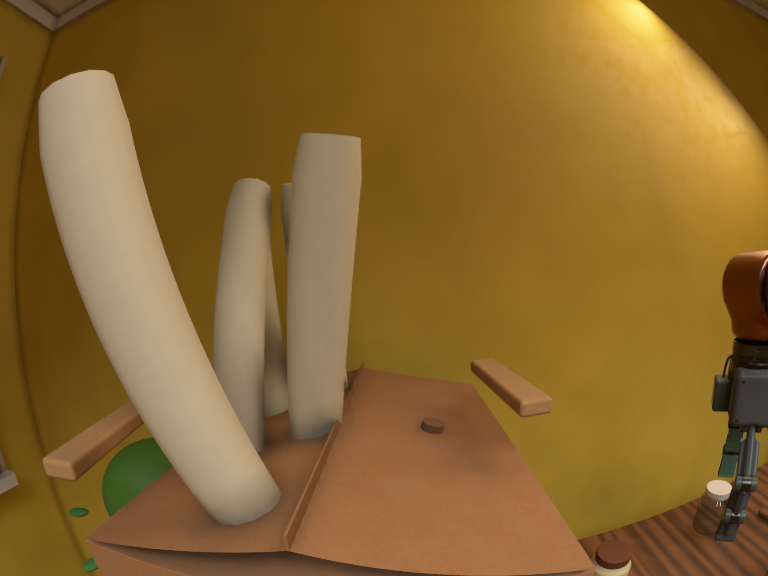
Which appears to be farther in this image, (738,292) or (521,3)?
(521,3)

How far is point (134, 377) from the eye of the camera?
0.20 metres

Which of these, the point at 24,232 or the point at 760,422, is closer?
the point at 760,422

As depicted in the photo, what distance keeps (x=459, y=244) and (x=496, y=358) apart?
0.28 meters

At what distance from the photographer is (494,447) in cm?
43.5

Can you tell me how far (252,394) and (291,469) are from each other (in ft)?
0.39

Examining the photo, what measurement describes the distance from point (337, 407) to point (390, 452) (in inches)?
3.29

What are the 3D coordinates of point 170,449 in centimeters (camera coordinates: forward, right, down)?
(21.9, -15.4, 11.7)

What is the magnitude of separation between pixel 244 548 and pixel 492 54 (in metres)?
1.09

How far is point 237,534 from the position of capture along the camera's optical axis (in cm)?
23.1

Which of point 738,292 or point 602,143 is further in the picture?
point 602,143

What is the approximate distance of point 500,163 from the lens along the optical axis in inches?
32.58

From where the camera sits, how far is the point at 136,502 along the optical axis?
0.30 meters

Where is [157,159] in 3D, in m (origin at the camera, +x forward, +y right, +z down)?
(0.864, -0.637, -0.362)

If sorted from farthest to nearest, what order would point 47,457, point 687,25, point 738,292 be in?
1. point 687,25
2. point 738,292
3. point 47,457

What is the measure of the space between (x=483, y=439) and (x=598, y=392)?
569 mm

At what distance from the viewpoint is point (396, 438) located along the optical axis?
0.43 m

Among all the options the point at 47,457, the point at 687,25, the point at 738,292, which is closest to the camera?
the point at 47,457

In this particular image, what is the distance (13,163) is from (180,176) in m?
0.90

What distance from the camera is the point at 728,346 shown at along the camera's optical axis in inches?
31.73

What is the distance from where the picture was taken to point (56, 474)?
0.20 metres

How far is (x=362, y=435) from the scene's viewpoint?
0.43 m

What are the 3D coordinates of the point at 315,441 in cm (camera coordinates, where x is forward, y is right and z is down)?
(40.9, -8.1, 18.2)
